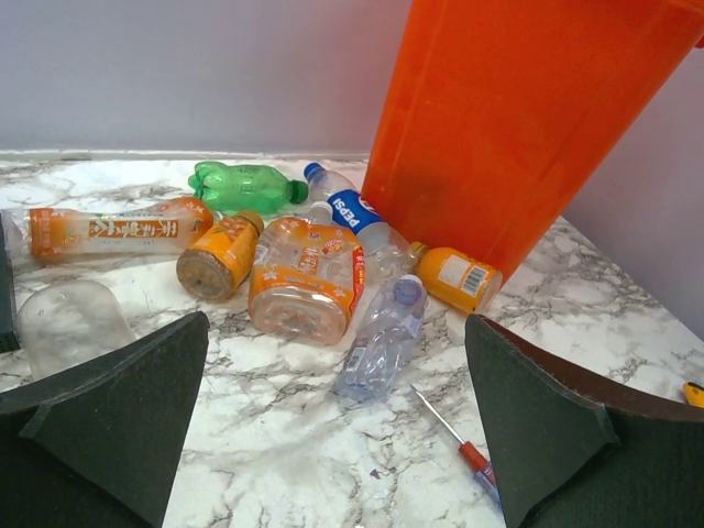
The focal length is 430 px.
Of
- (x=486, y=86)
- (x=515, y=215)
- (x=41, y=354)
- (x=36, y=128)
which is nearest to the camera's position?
(x=41, y=354)

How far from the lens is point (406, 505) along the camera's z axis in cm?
35.5

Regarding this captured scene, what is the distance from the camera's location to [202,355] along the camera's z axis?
14.5 cm

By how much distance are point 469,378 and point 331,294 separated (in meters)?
0.186

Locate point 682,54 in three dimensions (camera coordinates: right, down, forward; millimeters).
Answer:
(275, -181, 359)

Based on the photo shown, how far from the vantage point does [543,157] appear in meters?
0.449

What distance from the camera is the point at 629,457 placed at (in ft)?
0.203

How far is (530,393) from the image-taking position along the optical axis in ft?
0.313

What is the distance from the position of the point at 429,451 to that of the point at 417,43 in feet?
1.357

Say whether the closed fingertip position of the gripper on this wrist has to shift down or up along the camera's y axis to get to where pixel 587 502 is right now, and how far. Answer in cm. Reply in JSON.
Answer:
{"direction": "down", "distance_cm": 2.2}

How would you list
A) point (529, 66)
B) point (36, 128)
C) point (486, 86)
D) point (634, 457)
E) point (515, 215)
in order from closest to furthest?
point (634, 457)
point (529, 66)
point (486, 86)
point (515, 215)
point (36, 128)

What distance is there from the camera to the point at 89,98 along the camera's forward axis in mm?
548

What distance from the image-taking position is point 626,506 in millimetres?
66

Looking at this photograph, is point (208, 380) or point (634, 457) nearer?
point (634, 457)

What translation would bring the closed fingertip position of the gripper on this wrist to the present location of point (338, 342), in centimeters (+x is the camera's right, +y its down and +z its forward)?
(-1.1, 5.7, 29.6)

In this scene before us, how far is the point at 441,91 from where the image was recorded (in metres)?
0.465

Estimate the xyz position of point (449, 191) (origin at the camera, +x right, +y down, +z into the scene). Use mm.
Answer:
(113, -93, 520)

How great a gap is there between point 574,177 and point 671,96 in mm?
398

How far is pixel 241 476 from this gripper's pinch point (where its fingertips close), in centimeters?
25.1

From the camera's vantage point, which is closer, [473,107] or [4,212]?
[4,212]

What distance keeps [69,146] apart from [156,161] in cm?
11.0

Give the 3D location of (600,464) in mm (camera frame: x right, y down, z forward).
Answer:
(40, 32, 69)

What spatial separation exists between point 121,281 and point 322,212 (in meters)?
0.242

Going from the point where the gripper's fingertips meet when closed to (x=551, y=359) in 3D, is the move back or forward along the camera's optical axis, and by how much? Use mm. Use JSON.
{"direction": "back", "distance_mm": 47}

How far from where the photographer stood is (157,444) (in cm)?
11.1

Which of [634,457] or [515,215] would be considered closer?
[634,457]

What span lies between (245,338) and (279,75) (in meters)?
0.411
